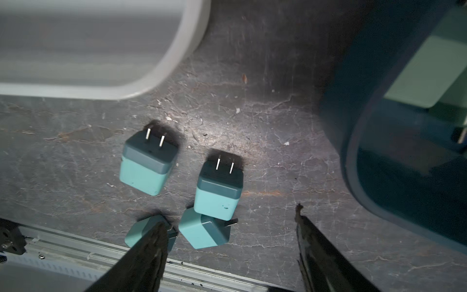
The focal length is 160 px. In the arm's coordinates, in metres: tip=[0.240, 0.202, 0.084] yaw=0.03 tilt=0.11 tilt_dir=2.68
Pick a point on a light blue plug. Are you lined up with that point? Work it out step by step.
Light blue plug: at (206, 232)
Spot straight below the gripper: (239, 164)
Error right in the image ≈ -0.031 m
Error up in the image ≈ -0.065 m
Image right, in the arm's axes = (cos(yaw), sin(yaw)) = (cos(0.03), sin(0.03)) = (1.000, 0.030)
Image up, in the arm's axes = (-sin(yaw), cos(yaw)) = (-0.030, 1.000)
Move = error right × image right + error up × image up = -0.031 × (1.000, 0.030) + (-0.065) × (-0.030, 1.000) = (-0.029, -0.066) m
Target = tip + move = (0.240, 0.202) + (-0.029, -0.066) = (0.211, 0.136) m
Length of the move = √((-0.029)² + (-0.066)²) = 0.072 m
Lined up (within 0.02 m)? 0.072 ≥ 0.02, so no
